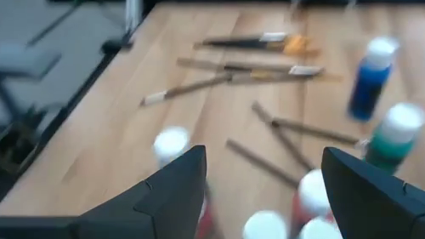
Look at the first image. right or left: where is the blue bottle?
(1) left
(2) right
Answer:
2
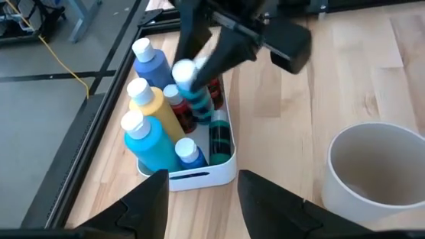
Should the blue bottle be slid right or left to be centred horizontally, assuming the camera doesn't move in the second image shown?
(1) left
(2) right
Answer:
2
